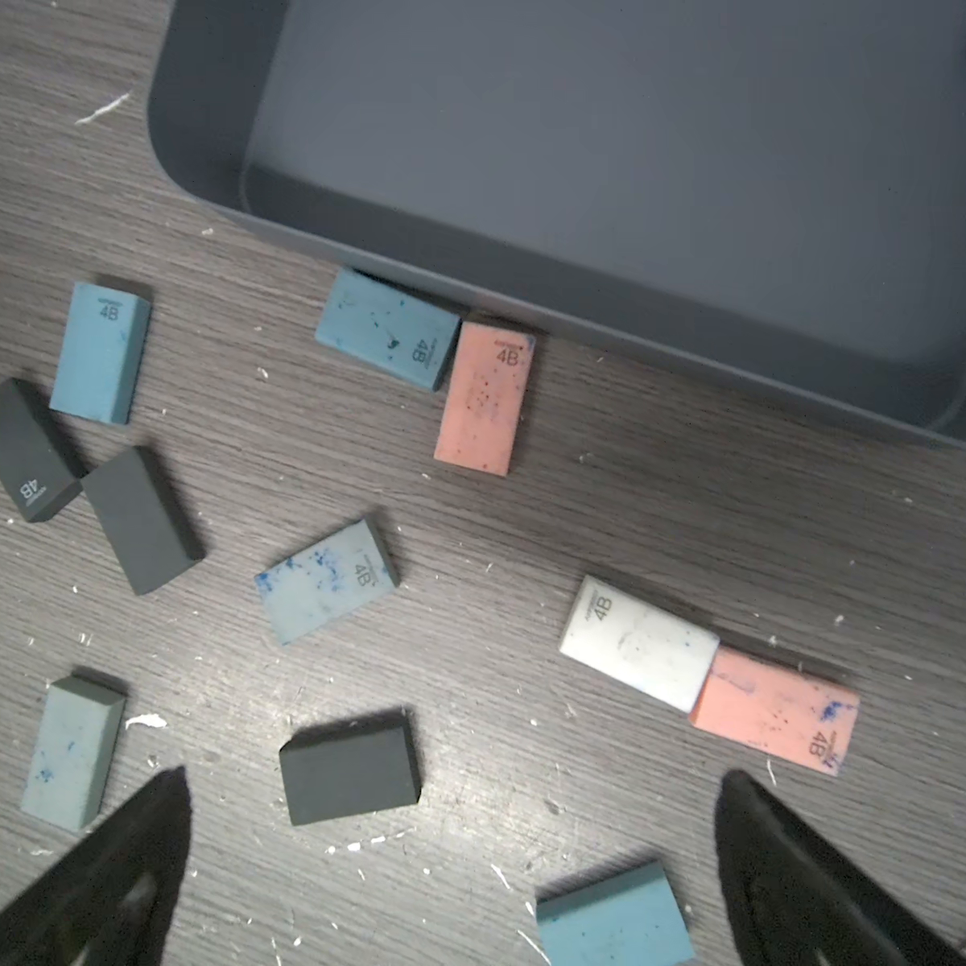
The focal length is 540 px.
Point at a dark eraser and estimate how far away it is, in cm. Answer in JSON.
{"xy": [347, 775], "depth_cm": 18.1}
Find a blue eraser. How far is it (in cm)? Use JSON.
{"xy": [613, 918], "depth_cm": 17.2}
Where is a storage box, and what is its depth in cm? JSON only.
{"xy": [637, 165], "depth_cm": 18.0}
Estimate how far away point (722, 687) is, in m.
0.168
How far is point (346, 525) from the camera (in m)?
0.193
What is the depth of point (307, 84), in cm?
19.5
